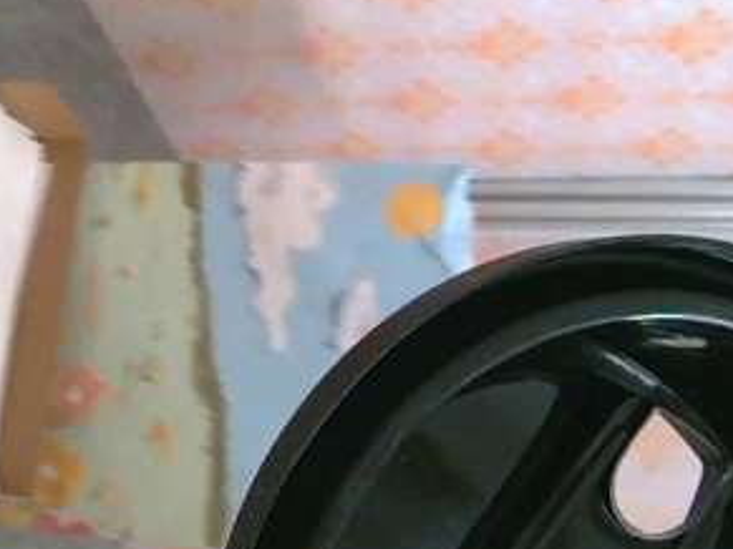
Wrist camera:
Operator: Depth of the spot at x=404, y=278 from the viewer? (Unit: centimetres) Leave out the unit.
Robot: 51.8
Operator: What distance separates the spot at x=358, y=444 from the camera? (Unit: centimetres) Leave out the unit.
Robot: 9.6
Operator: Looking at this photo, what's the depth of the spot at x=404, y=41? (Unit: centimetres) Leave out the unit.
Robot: 72.3
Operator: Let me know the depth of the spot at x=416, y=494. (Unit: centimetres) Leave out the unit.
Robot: 11.1
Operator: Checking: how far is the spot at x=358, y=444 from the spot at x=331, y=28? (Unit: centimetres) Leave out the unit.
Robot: 64.6
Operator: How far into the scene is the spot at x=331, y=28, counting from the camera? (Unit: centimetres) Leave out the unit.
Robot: 71.3
